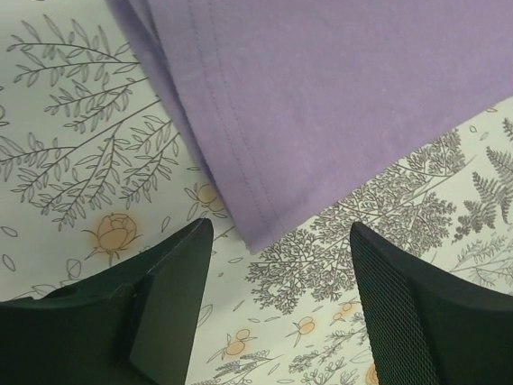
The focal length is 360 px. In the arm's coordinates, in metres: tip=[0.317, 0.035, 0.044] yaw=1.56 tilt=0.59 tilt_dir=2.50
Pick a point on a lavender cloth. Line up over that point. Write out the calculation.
Lavender cloth: pixel (317, 73)
Where the gripper would land: (258, 201)
Error right in the picture: about 0.030 m
Error up in the picture: about 0.058 m
Picture right, in the arm's axes = (cos(yaw), sin(yaw)) = (cos(1.56), sin(1.56)) = (0.011, 1.000)
Picture up, in the arm's axes = (-sin(yaw), cos(yaw)) = (-1.000, 0.011)
Move = error right * picture right + error up * picture up = 0.030 * (0.011, 1.000) + 0.058 * (-1.000, 0.011) = (-0.058, 0.031) m
Target = tip + move = (0.317, 0.035) + (-0.058, 0.031) = (0.259, 0.066) m
Length of the move = sqrt((-0.058)^2 + 0.031^2) = 0.066 m
Lined up before the move (within 0.02 m)? 0.066 >= 0.02, so no
